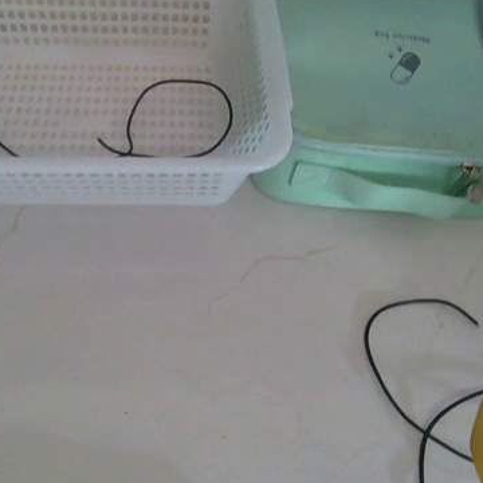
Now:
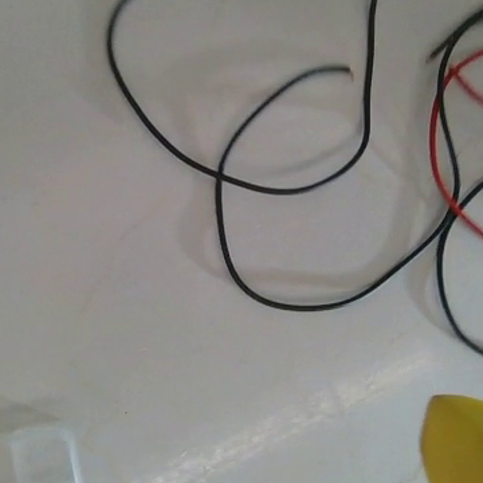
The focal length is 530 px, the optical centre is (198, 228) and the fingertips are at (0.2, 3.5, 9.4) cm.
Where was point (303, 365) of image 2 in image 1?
out of view
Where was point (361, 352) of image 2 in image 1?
out of view
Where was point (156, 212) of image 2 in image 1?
[376, 446]
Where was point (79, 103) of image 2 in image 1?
[341, 362]
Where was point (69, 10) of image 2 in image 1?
[346, 308]
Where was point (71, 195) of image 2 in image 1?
[323, 416]
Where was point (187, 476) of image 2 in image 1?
out of view
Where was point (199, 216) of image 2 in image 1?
[405, 460]
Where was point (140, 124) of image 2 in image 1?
[378, 386]
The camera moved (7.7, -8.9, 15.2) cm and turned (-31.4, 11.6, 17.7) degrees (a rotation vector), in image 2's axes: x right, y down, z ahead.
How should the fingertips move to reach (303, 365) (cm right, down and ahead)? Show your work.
In image 1: out of view, so can't triangulate
Estimated depth ≈ 27.4 cm
Right of the camera = (x - centre x) × depth / focal length = (303 - 198) × 27.4 / 530 = 5.4 cm
Down from the camera = (y - centre y) × depth / focal length = (365 - 228) × 27.4 / 530 = 7.1 cm
Offset = (right, down, depth) - fingertips = (5.4, 7.1, 27.4) - (0.2, 3.5, 9.4) = (5.2, 3.6, 18.0) cm
Would the fingertips close on that exact spot? no
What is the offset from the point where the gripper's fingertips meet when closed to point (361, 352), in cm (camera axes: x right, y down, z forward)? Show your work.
In image 1: out of view, so can't triangulate
Estimated depth ≈ 27.9 cm
Right of the camera = (x - centre x) × depth / focal length = (361 - 198) × 27.9 / 530 = 8.6 cm
Down from the camera = (y - centre y) × depth / focal length = (352 - 228) × 27.9 / 530 = 6.5 cm
Offset = (right, down, depth) - fingertips = (8.6, 6.5, 27.9) - (0.2, 3.5, 9.4) = (8.4, 3.0, 18.5) cm
Would the fingertips close on that exact spot? no
